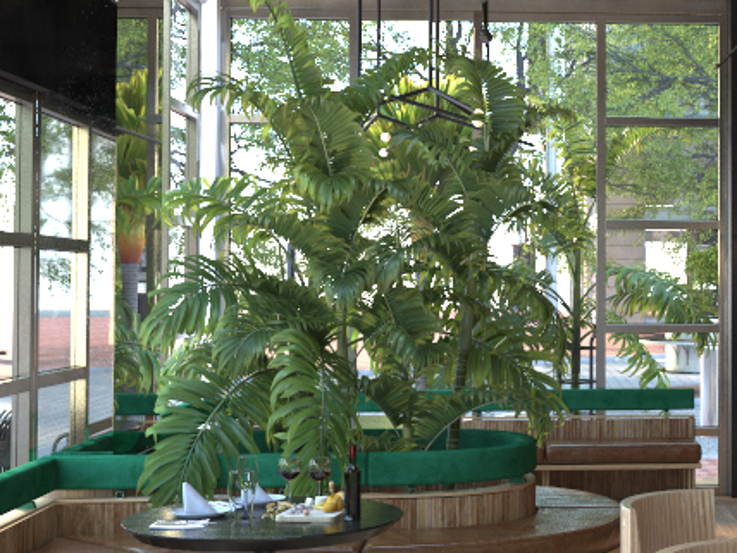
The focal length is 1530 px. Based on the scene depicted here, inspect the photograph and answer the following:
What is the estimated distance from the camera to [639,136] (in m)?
11.9

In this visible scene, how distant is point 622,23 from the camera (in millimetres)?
11882

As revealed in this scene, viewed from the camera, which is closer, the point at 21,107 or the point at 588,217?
the point at 21,107

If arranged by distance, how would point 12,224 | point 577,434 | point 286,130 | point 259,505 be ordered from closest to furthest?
point 259,505 → point 12,224 → point 286,130 → point 577,434

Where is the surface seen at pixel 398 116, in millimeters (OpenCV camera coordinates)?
(240, -1251, 12050)

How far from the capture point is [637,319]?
1188 centimetres

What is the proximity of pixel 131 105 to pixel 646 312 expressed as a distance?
511 centimetres

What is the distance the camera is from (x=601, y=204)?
38.9ft

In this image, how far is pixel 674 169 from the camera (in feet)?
38.9

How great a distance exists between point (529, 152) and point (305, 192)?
146 inches

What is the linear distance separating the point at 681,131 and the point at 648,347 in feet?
5.65

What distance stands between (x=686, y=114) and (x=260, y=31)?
3.38m

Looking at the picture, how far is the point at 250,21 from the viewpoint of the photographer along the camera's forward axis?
12.2m

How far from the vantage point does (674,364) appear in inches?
467

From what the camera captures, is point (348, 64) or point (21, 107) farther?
point (348, 64)

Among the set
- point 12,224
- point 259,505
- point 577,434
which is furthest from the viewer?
point 577,434

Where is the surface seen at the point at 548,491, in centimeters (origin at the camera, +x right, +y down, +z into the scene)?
(104, 124, 881)

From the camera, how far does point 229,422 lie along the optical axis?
7.81 m

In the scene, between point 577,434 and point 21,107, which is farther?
point 577,434

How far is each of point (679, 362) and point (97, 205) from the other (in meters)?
5.53

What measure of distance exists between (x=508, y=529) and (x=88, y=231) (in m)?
2.55

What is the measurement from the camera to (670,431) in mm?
11686

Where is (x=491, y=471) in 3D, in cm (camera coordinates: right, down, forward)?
(63, 98, 777)
